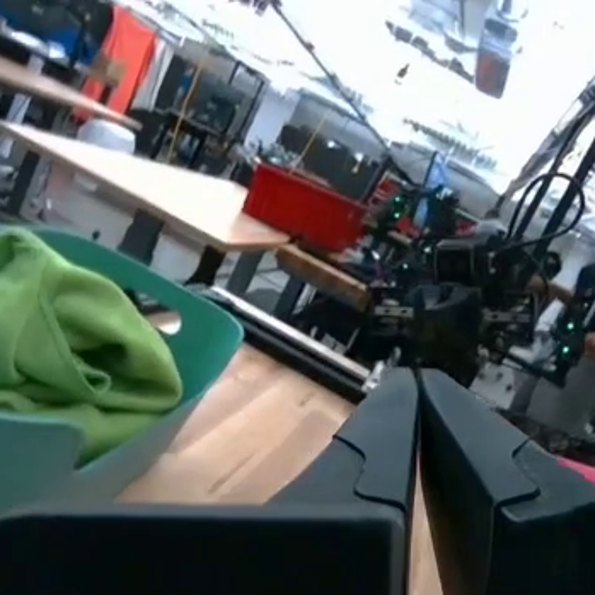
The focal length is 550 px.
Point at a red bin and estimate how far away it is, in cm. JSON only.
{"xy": [312, 202], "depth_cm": 216.9}
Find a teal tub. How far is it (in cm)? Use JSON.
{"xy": [11, 440], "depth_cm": 21.9}
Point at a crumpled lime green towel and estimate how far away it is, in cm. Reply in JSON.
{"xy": [11, 333], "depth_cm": 27.5}
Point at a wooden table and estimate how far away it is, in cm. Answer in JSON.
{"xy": [249, 440], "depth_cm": 53.6}
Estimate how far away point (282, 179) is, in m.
2.197
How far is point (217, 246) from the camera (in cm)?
148.1
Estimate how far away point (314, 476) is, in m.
0.064
